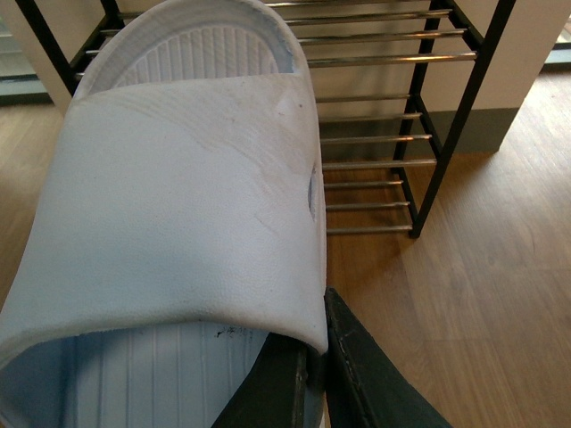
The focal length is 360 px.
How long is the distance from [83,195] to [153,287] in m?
0.031

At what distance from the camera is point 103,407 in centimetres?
10.2

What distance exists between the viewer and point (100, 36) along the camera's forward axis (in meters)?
0.470

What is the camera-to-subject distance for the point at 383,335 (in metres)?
0.557

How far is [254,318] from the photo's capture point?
6.7 cm

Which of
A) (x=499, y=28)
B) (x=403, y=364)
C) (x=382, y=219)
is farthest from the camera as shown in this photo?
(x=382, y=219)

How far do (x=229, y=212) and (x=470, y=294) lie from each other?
2.035 ft

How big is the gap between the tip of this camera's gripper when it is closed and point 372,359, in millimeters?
34

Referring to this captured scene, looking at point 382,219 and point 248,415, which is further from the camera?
point 382,219

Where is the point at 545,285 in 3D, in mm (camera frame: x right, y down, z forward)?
(435, 113, 589)

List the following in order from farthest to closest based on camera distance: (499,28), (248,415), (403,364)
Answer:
(403,364) → (499,28) → (248,415)

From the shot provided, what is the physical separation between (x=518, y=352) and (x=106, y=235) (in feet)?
2.062

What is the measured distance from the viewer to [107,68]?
112 millimetres

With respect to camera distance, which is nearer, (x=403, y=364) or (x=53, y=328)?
(x=53, y=328)

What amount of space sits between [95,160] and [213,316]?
49 millimetres

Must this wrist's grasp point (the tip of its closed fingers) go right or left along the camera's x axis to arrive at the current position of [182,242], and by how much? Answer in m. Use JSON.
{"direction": "left", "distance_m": 0.028}

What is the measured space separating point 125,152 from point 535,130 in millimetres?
1003

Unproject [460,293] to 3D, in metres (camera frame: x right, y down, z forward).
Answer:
(0.293, 0.126, 0.591)

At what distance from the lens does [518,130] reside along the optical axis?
0.841 meters

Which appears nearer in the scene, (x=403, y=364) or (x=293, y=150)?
(x=293, y=150)

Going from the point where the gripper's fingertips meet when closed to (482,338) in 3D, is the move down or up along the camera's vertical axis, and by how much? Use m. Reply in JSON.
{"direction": "down", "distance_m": 0.163}

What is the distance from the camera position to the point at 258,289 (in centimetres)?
6.9

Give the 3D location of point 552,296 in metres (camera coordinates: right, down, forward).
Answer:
(0.438, 0.128, 0.577)

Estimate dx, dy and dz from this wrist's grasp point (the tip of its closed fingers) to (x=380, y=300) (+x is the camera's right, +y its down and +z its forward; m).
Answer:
(0.150, 0.116, 0.493)

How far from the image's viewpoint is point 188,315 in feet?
0.212

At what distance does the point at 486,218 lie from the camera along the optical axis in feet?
2.244
